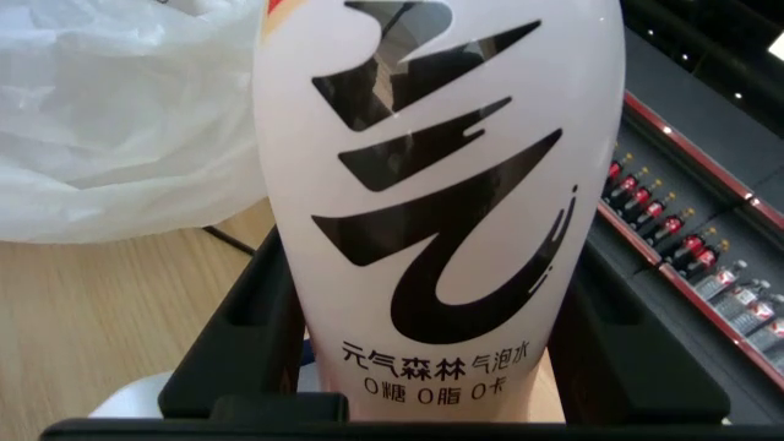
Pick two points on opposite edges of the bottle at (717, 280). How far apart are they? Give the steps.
Real span ≈ 18.7 cm
Opposite edges: (699, 294), (744, 262)
Span in the image = √((744 - 699)² + (294 - 262)²) = 55 px
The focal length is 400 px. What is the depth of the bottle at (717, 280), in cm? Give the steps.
Depth = focal length × real span / span in the image = 400 × 18.7 / 55 = 136.0 cm
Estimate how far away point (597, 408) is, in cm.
7.4
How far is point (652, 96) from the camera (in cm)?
163.0
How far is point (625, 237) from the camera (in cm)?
157.6
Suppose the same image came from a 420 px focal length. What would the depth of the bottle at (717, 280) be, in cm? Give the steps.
Depth = focal length × real span / span in the image = 420 × 18.7 / 55 = 142.8 cm
